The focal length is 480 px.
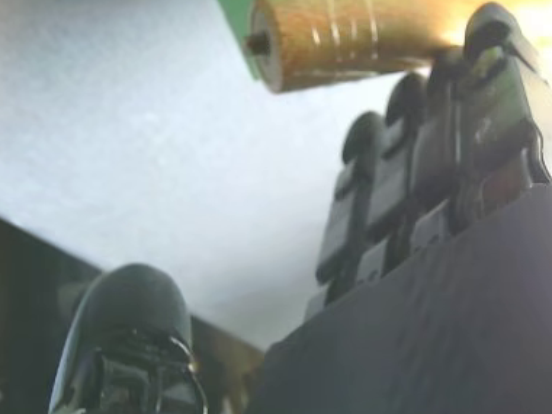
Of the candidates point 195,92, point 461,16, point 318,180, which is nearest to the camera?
point 461,16

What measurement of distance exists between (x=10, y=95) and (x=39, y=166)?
0.052 metres

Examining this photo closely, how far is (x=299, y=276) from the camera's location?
556mm

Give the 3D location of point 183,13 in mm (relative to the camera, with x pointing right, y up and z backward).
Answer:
(-42, 90, -232)

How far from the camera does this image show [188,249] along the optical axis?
413 millimetres

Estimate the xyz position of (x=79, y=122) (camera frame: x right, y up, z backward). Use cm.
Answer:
(-9.9, 4.3, -26.7)

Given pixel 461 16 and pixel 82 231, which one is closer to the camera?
pixel 461 16

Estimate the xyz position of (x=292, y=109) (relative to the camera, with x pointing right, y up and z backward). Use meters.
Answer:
(0.011, 0.063, -0.313)

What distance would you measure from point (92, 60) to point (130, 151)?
0.224ft

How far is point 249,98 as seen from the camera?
0.954ft

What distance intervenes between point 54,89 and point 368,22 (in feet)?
0.540

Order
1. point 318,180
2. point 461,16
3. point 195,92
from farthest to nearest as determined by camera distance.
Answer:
1. point 318,180
2. point 195,92
3. point 461,16

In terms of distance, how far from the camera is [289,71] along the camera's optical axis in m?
0.143

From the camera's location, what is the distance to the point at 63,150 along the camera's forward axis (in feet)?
0.916

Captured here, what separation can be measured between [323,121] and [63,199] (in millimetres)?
167

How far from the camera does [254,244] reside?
0.449 m

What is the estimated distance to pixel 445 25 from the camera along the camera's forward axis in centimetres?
15.1

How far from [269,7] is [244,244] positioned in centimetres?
31.9

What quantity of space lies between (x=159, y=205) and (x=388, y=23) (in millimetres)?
240

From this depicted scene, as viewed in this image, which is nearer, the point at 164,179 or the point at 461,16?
the point at 461,16

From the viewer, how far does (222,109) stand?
0.293 m

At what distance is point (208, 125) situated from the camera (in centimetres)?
30.1
